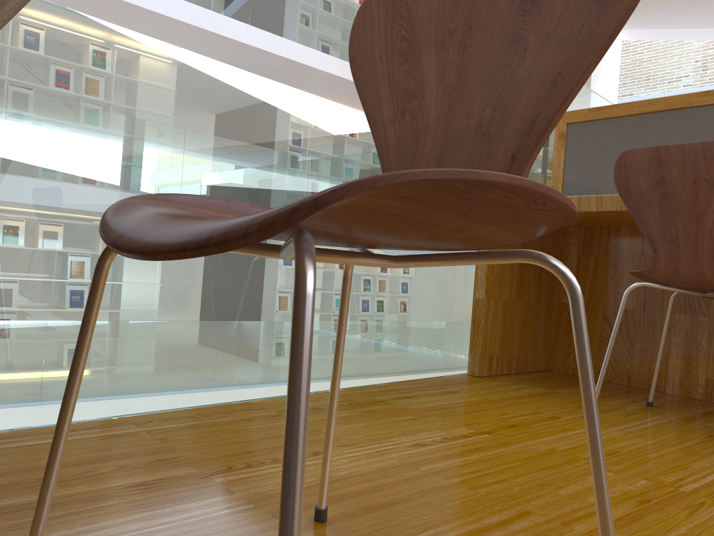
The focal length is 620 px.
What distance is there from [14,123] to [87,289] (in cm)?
32

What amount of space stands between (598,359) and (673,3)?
770 centimetres

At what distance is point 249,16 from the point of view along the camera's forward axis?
7.06m

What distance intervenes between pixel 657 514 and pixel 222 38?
22.4 feet

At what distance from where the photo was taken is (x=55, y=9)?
1110 millimetres

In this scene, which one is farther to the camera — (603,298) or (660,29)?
(660,29)

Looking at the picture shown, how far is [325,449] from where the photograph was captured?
0.79 m

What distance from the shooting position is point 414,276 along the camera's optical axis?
1.91 metres

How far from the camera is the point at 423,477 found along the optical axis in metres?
1.02

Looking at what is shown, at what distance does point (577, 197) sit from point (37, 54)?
1.46 m

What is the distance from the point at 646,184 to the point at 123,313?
124cm

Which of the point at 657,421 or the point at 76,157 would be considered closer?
the point at 76,157

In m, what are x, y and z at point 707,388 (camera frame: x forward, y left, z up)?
(1.98, -1.12, -0.39)

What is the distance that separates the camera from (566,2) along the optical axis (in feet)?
1.88

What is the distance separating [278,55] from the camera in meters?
7.23

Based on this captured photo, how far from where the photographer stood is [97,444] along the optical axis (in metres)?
1.06

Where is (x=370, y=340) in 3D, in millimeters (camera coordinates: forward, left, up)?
(1778, -39, -210)

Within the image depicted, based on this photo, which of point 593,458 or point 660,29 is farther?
point 660,29

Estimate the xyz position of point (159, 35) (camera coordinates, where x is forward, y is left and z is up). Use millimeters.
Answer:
(6862, 2194, 2580)

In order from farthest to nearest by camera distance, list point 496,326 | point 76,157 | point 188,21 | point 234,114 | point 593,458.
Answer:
point 188,21, point 496,326, point 234,114, point 76,157, point 593,458

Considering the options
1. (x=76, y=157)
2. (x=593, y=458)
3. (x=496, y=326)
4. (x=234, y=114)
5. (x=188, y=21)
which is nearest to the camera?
(x=593, y=458)

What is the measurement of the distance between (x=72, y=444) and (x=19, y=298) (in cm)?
28

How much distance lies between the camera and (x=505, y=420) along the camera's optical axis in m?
1.49
